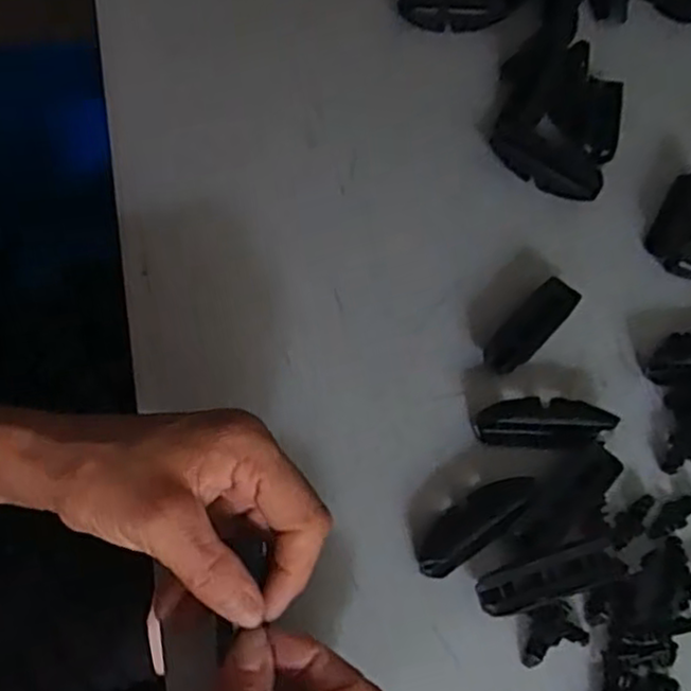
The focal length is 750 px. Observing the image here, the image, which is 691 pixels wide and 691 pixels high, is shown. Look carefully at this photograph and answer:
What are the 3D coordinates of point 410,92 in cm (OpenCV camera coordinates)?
(4.0, -16.3, 52.3)

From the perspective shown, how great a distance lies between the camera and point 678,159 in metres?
0.524

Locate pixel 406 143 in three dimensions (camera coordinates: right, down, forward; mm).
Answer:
(37, -127, 504)

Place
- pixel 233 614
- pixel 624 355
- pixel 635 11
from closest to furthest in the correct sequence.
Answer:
pixel 233 614 < pixel 624 355 < pixel 635 11

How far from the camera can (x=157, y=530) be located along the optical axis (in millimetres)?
258

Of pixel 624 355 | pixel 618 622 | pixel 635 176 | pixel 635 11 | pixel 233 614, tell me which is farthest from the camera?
pixel 635 11

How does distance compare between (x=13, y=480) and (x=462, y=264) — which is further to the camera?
(x=462, y=264)

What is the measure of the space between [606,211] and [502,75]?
0.398ft

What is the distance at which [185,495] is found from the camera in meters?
0.264

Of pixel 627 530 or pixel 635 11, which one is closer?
pixel 627 530

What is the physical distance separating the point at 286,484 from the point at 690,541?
9.23 inches

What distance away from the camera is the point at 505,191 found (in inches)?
19.37

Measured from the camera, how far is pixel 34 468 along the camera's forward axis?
26.8 cm

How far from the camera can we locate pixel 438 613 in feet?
1.177

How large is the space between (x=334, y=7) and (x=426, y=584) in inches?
15.87

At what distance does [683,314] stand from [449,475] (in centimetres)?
17.8

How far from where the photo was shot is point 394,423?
406 millimetres

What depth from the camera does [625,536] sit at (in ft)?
1.283

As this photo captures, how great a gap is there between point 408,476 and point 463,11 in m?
0.339

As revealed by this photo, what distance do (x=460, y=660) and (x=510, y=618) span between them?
3.2 centimetres

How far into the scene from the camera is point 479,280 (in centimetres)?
45.7

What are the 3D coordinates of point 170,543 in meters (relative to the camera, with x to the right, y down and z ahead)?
(-0.063, 0.071, 0.259)

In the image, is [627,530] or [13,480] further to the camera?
[627,530]
